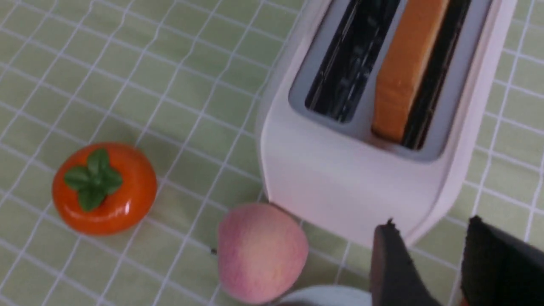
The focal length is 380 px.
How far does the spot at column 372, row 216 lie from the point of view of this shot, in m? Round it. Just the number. 0.24
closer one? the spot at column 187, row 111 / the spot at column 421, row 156 spot at column 421, row 156
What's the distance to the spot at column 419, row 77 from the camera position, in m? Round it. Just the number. 0.19
